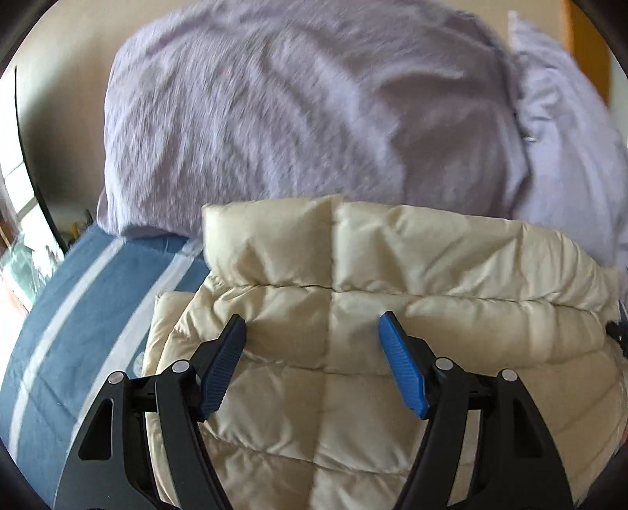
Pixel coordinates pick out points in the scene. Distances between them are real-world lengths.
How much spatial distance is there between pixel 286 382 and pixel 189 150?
0.21 m

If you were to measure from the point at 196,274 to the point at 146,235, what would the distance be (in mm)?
99

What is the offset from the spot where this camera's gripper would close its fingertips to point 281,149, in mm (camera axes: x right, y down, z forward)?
(-26, -123, 54)

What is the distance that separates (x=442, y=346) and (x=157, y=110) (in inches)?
12.18

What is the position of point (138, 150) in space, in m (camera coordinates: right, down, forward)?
(-0.189, -0.113, 0.192)

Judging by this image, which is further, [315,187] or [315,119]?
[315,187]

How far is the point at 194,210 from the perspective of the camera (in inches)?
8.33

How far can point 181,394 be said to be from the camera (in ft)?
0.19

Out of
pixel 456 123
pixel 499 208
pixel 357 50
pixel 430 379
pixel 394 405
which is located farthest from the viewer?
pixel 499 208

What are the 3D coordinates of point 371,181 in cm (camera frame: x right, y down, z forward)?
(4.8, -6.1, 19.0)

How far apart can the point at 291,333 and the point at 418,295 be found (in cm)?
6.9

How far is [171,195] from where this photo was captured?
0.20 m

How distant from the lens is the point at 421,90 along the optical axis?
0.16 m

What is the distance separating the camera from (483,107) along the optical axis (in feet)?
0.59

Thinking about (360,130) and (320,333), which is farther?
(360,130)

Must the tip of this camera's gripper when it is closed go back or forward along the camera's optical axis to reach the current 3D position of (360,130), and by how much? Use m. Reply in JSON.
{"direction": "forward", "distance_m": 0.042}

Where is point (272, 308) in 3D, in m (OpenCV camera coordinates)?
(-0.021, 0.027, 0.120)

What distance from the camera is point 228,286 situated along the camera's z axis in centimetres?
13.2

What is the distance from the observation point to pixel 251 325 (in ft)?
0.39

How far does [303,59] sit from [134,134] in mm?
194

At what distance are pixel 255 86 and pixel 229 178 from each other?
0.09m

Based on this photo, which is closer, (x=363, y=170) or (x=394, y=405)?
(x=394, y=405)

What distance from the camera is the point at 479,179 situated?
7.80 inches

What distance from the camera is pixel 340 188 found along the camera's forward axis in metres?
0.20

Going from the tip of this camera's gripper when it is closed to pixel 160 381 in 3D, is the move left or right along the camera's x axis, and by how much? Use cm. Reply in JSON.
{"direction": "left", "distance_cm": 5.0}

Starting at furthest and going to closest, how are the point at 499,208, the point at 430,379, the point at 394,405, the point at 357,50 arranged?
the point at 499,208, the point at 357,50, the point at 394,405, the point at 430,379

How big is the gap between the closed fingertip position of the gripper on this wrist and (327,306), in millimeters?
14
